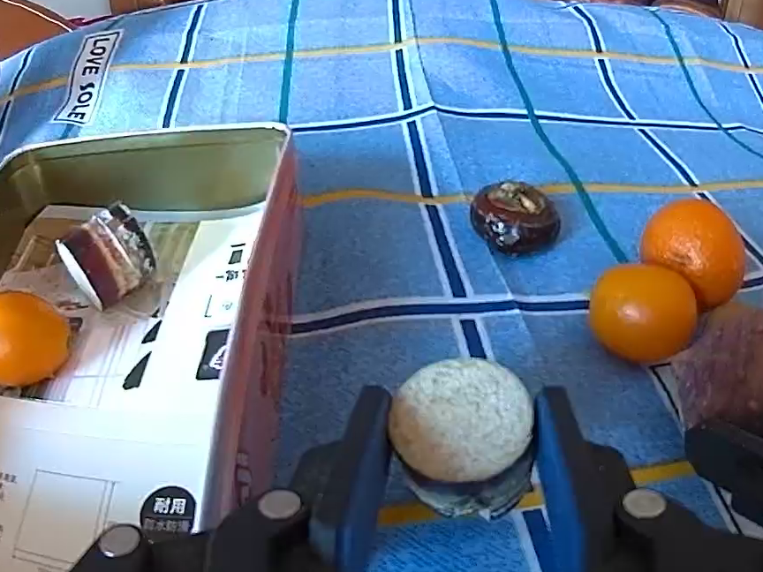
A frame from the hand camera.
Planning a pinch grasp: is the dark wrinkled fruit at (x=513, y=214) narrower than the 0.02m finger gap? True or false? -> False.
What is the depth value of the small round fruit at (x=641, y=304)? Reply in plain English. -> Close to 0.175m.
